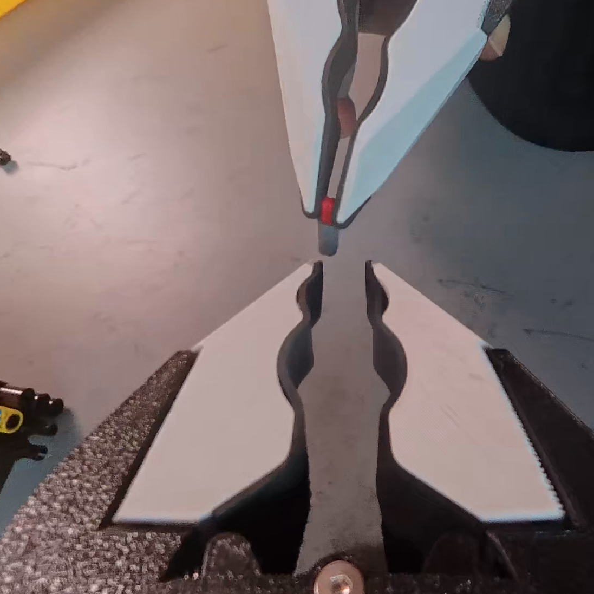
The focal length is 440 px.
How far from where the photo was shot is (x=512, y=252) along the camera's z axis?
0.609ft

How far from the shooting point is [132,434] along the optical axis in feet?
0.261

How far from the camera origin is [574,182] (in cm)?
19.7

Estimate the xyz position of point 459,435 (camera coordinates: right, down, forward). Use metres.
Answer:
(0.029, 0.024, 0.073)

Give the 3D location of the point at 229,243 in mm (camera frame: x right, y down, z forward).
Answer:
(-29, -24, 205)

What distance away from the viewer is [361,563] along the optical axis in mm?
143

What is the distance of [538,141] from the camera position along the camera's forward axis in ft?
0.678

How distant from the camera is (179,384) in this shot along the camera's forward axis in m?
0.090

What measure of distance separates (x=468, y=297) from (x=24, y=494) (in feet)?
0.606

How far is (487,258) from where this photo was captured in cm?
18.6

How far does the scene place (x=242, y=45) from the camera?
26.1cm

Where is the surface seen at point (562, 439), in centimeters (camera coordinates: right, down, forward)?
(4.7, 2.5, 7.0)

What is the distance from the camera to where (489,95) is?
21.6cm
